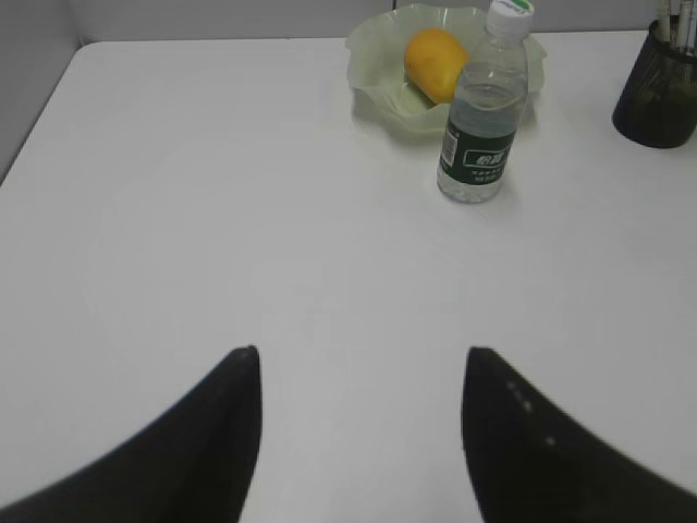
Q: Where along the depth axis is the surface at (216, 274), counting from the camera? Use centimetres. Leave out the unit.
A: 42.7
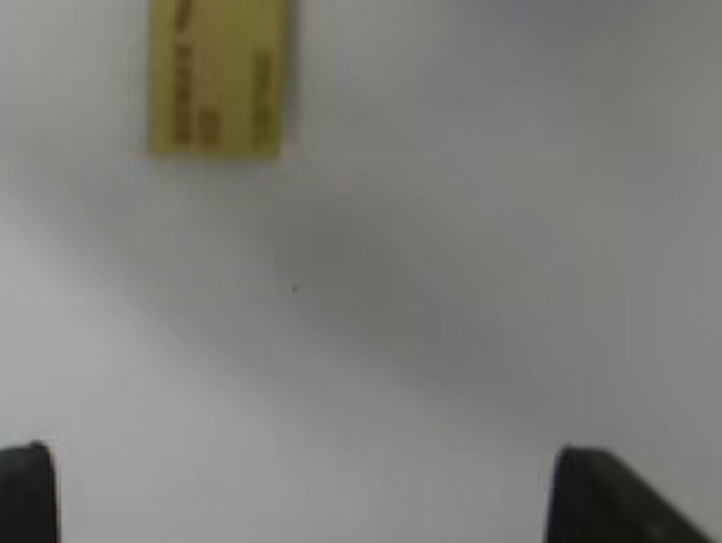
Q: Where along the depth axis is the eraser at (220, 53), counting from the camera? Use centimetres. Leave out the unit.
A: 17.4
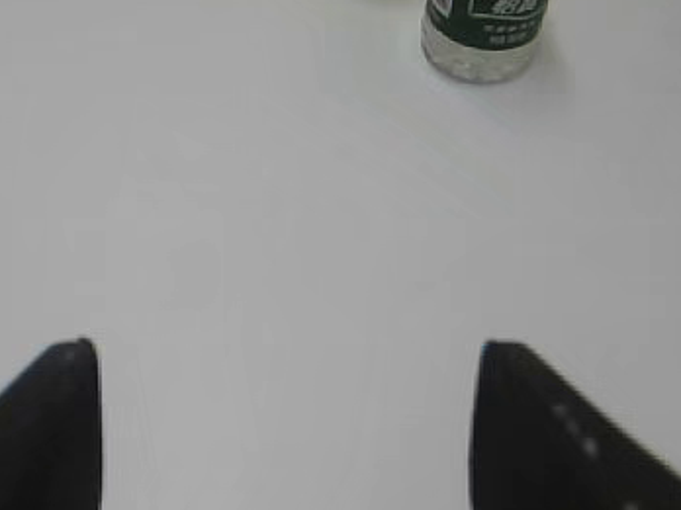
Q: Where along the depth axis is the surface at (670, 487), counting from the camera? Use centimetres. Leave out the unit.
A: 9.0
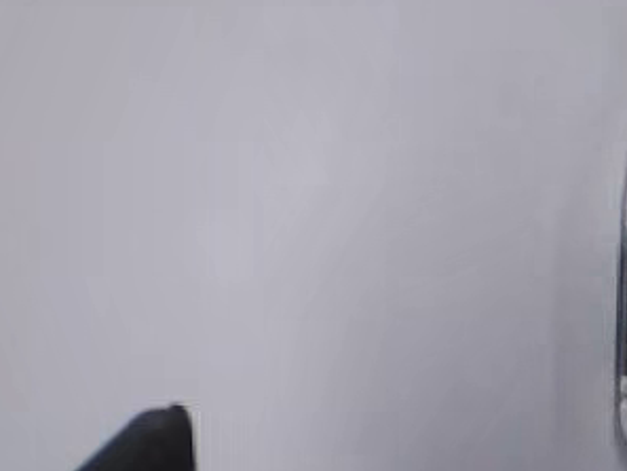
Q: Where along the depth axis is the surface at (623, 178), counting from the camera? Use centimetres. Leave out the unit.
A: 41.1
